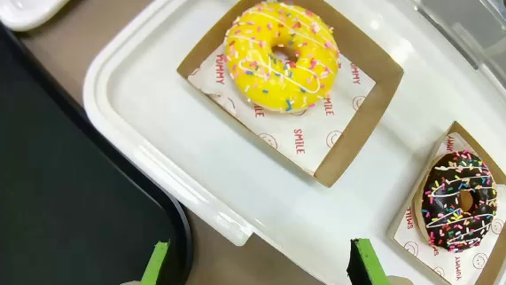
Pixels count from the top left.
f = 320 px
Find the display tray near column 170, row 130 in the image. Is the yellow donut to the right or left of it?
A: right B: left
A
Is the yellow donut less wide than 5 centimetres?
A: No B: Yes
A
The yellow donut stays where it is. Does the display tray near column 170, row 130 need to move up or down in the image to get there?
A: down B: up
B
